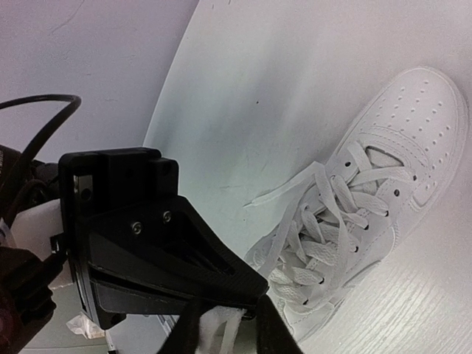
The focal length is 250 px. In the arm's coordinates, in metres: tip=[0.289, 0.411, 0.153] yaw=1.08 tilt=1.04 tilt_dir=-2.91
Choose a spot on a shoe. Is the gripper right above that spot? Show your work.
Shoe: at (358, 204)
Spot straight below the gripper: (236, 304)
Gap right in the image: about 0.027 m
Gap up in the image: about 0.043 m
Image right, in the arm's axes = (cos(yaw), sin(yaw)) = (cos(1.08), sin(1.08)) = (0.471, 0.882)
Image up, in the arm's axes = (-sin(yaw), cos(yaw)) = (-0.882, 0.471)
Move = gap right * image right + gap up * image up = 0.027 * (0.471, 0.882) + 0.043 * (-0.882, 0.471) = (-0.025, 0.044) m
New position = tip + move = (0.289, 0.411) + (-0.025, 0.044) = (0.264, 0.455) m
Distance to move = sqrt((-0.025)^2 + 0.044^2) = 0.051 m
Lined up (within 0.02 m)? 0.051 >= 0.02, so no
